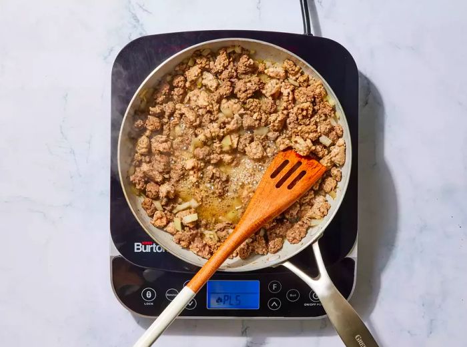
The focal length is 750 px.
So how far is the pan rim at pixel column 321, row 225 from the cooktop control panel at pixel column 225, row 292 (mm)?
153mm
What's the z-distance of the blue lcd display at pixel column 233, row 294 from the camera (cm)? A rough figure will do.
96cm
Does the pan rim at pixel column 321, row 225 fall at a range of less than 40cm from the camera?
Nope
